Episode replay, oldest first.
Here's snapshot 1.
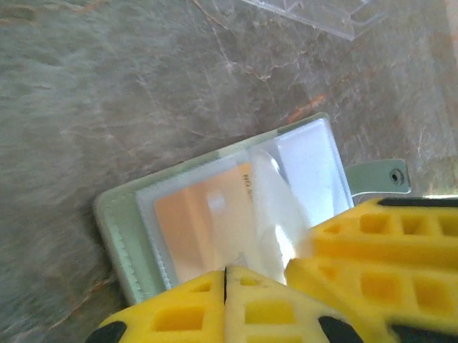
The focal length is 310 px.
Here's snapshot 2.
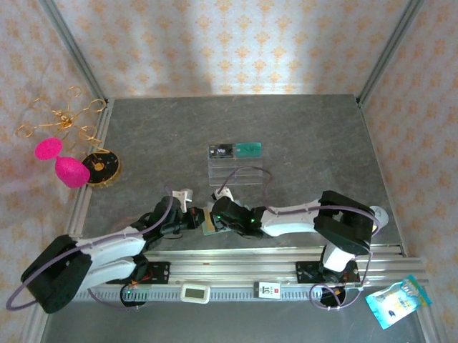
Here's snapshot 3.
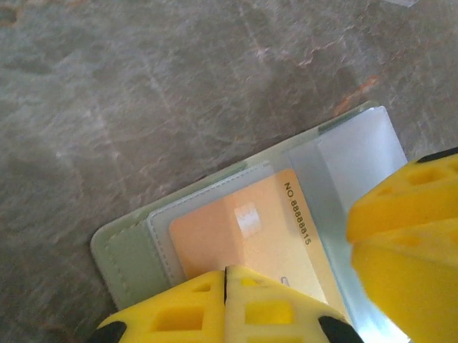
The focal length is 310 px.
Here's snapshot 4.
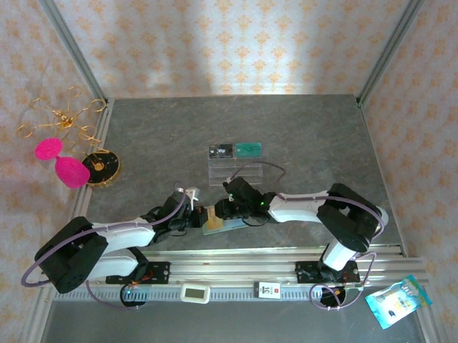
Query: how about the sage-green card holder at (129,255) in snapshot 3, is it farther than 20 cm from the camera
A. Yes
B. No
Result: B. No
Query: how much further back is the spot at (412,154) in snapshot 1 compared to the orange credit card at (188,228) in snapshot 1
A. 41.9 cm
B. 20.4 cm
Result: B. 20.4 cm
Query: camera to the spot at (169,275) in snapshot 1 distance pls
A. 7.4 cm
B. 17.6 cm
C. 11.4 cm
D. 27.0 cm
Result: C. 11.4 cm
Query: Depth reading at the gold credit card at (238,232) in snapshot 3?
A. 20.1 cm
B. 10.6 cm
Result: B. 10.6 cm
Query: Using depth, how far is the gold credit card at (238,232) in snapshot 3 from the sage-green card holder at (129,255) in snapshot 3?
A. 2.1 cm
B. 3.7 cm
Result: B. 3.7 cm
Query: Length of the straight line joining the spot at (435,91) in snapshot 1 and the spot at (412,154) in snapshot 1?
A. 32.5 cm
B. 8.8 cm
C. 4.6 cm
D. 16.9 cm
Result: D. 16.9 cm
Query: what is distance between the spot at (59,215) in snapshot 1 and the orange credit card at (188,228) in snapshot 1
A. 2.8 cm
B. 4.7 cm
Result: B. 4.7 cm
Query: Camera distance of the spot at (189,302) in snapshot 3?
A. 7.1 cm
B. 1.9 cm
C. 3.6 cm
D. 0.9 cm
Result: A. 7.1 cm
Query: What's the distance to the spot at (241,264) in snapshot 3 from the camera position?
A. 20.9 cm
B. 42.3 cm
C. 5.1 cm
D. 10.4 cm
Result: D. 10.4 cm
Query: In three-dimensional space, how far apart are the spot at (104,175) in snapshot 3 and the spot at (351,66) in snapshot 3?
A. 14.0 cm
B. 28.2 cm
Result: A. 14.0 cm
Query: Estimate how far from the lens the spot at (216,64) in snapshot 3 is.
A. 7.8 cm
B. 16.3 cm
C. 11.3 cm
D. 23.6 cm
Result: C. 11.3 cm
